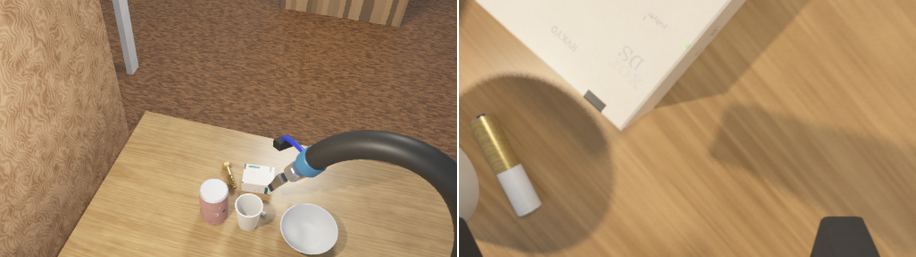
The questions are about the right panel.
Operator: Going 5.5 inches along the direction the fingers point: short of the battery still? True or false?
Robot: false
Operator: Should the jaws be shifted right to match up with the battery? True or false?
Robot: false
